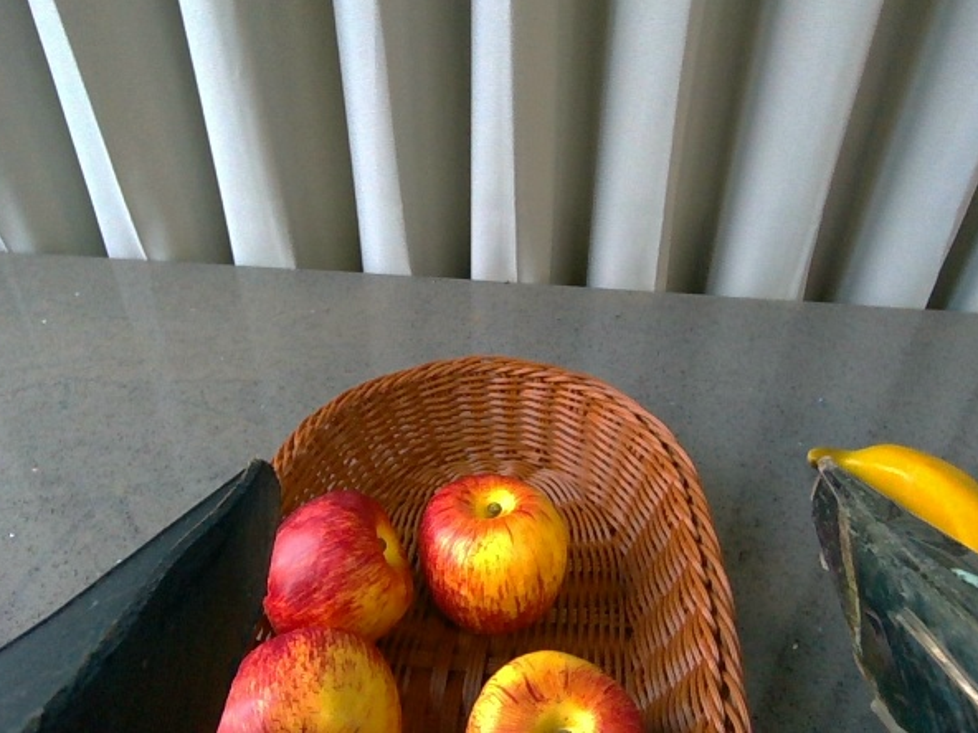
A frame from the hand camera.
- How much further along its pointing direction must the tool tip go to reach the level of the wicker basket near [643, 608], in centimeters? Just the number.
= 13.7
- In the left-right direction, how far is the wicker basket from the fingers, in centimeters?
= right by 7.2
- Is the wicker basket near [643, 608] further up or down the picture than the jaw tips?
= down
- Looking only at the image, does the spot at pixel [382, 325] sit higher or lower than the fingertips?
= higher
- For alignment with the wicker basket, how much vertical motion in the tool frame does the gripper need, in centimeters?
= down by 20.3
